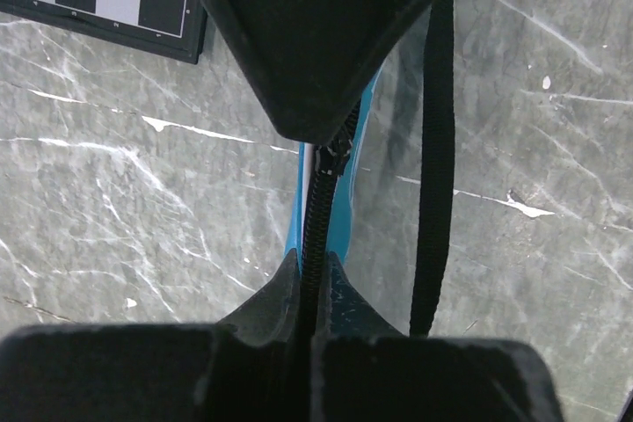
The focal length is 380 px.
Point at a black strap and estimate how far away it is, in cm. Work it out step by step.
Location: (439, 125)
Edges: (421, 167), (454, 169)
Apparent span = √((454 - 421)² + (169 - 167)²) = 33 px
Actual span ≈ 2.3 cm
Distance = focal length · actual span / apparent span = 380 · 2.3 / 33 = 26.5 cm
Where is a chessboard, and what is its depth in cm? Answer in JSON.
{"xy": [151, 25], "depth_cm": 27.5}
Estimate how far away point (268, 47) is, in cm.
6.4
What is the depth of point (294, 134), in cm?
7.9
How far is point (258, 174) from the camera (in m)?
0.309
